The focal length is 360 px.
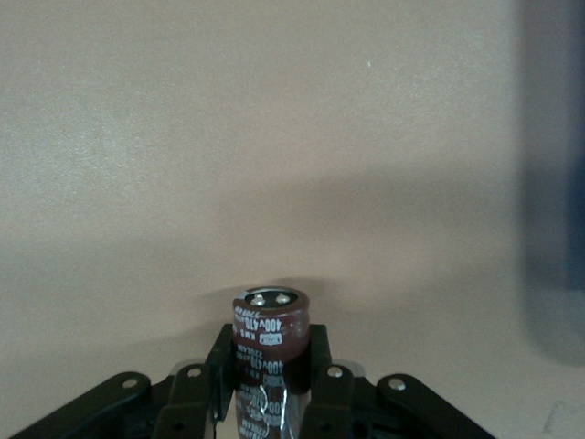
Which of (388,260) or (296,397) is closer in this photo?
(296,397)

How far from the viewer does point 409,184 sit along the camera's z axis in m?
0.169

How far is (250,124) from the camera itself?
6.32 inches

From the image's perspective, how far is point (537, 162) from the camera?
17.1 centimetres

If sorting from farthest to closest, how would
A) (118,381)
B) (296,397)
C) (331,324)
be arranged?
(331,324), (296,397), (118,381)

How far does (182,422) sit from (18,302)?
130 millimetres

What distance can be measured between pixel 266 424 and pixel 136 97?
14.5 centimetres

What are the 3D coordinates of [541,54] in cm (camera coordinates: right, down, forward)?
(11.5, -7.9, 16.4)

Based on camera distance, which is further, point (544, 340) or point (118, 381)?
point (544, 340)

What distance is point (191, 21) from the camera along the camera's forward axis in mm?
153

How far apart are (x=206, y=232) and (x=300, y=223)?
0.044 m

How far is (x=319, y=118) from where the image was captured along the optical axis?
162mm

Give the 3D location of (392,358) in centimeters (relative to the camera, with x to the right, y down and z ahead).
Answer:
(5.0, 6.9, 18.1)

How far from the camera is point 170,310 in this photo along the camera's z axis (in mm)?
169

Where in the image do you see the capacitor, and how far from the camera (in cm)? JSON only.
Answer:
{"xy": [268, 321], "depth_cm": 12.6}

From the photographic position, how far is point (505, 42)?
16.2 cm

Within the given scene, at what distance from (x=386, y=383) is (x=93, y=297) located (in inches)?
5.40

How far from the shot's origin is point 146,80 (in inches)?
6.12
